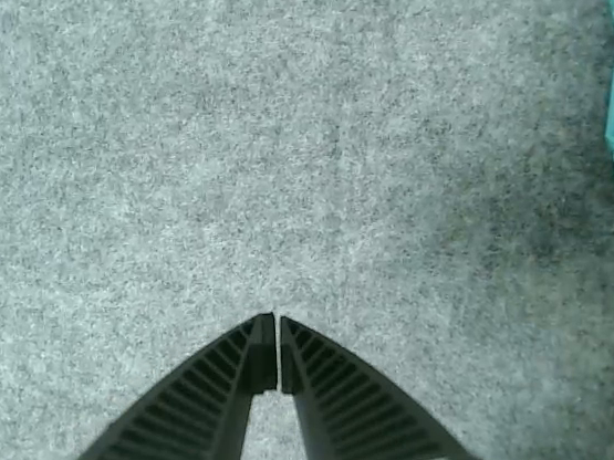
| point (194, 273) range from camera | 214mm |
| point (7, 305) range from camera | 228mm |
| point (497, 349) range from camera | 202mm |
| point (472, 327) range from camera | 203mm |
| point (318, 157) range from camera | 205mm |
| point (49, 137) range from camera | 219mm |
